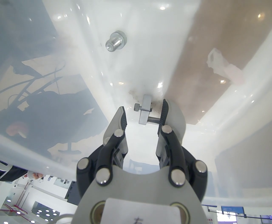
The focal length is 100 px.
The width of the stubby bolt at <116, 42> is 1.3 cm.
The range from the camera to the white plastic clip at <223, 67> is 9.1 cm.
